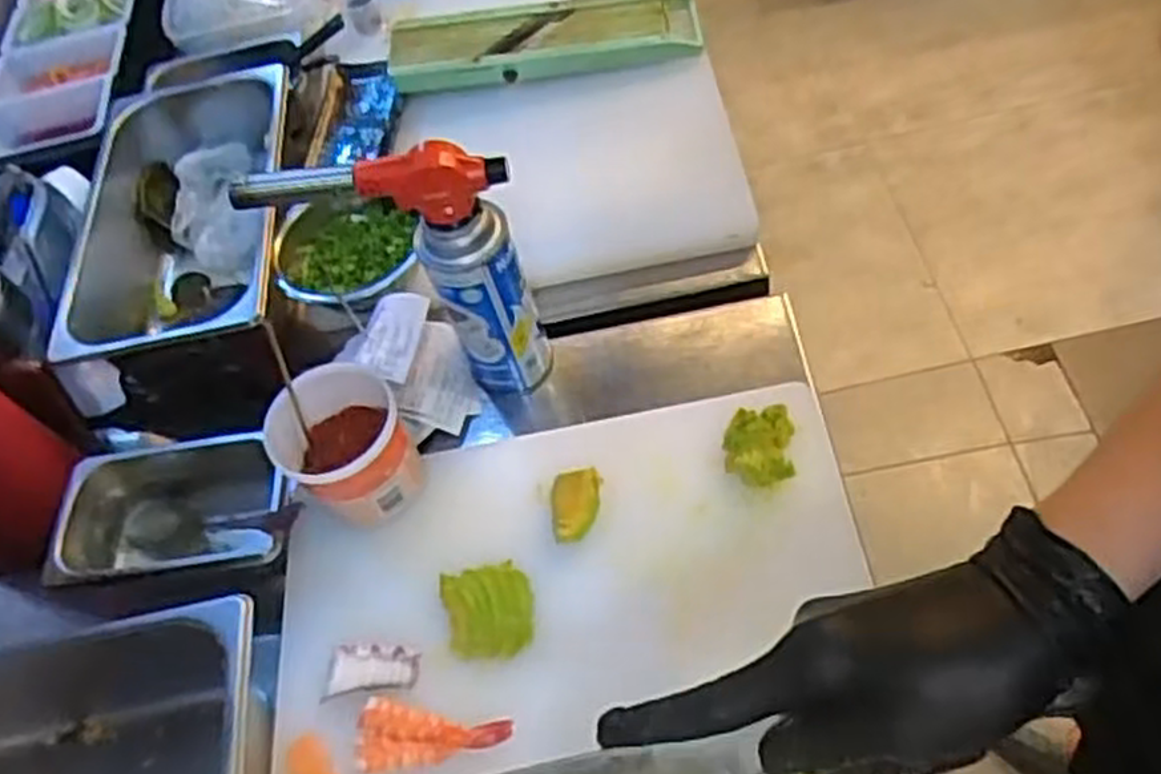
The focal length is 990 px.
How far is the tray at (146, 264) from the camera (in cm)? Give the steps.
Endpoints: (166, 87), (166, 347)
Physical size ~ 23.1 cm
Apparent size = 347 - 87 = 260 px
Depth = focal length * physical size / apparent size = 990 * 23.1 / 260 = 88.0 cm
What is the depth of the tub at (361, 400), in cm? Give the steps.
Endpoints: (297, 376), (386, 521)
Physical size ~ 11.9 cm
Apparent size = sqrt((386 - 297)**2 + (521 - 376)**2) = 170 px
Depth = focal length * physical size / apparent size = 990 * 11.9 / 170 = 69.3 cm
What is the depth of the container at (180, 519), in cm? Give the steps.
Endpoints: (56, 521), (290, 496)
Physical size ~ 17.2 cm
Apparent size = sqrt((290 - 56)**2 + (521 - 496)**2) = 235 px
Depth = focal length * physical size / apparent size = 990 * 17.2 / 235 = 72.5 cm
